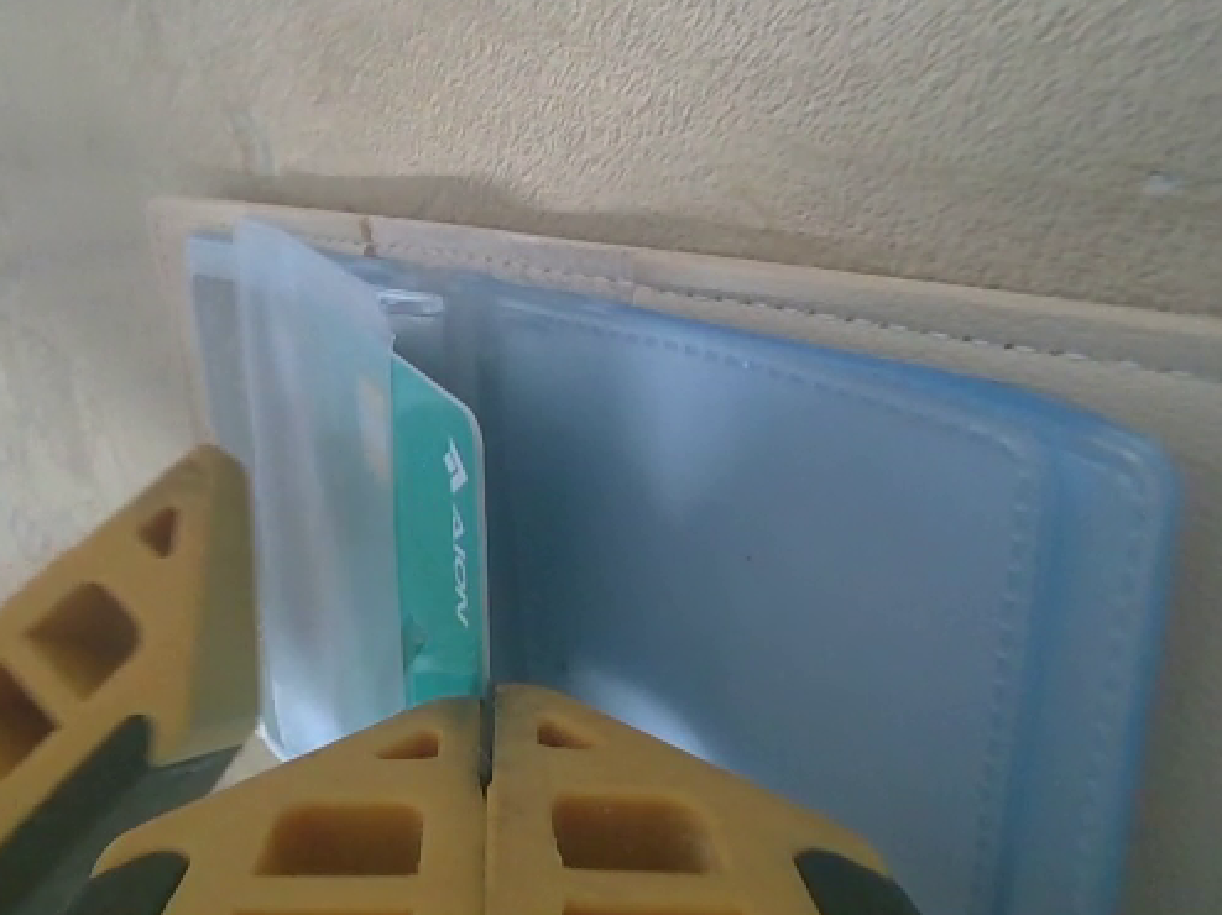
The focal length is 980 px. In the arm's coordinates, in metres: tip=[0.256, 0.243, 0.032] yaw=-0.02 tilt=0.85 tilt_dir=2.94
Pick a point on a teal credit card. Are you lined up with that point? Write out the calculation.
Teal credit card: pixel (439, 518)
Spot straight below the gripper: (635, 655)
Offset right in the image ≈ -0.014 m
Offset up in the image ≈ 0.017 m
Image right, in the arm's axes = (cos(yaw), sin(yaw)) = (cos(-0.02), sin(-0.02)) = (1.000, -0.020)
Image up, in the arm's axes = (-sin(yaw), cos(yaw)) = (0.020, 1.000)
Move = offset right × image right + offset up × image up = -0.014 × (1.000, -0.020) + 0.017 × (0.020, 1.000) = (-0.014, 0.017) m
Target = tip + move = (0.256, 0.243) + (-0.014, 0.017) = (0.242, 0.260) m
Distance to move = √((-0.014)² + 0.017²) = 0.022 m
Lined up (within 0.02 m)? 0.022 ≥ 0.02, so no
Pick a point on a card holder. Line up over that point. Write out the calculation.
Card holder: pixel (869, 579)
Spot straight below the gripper: (635, 655)
Offset right in the image ≈ 0.025 m
Offset up in the image ≈ 0.020 m
Image right, in the arm's axes = (cos(yaw), sin(yaw)) = (cos(-0.02), sin(-0.02)) = (1.000, -0.020)
Image up, in the arm's axes = (-sin(yaw), cos(yaw)) = (0.020, 1.000)
Move = offset right × image right + offset up × image up = 0.025 × (1.000, -0.020) + 0.020 × (0.020, 1.000) = (0.025, 0.019) m
Target = tip + move = (0.256, 0.243) + (0.025, 0.019) = (0.281, 0.262) m
Distance to move = √(0.025² + 0.019²) = 0.031 m
Lined up to begin with (within 0.02 m)? 0.031 ≥ 0.02, so no
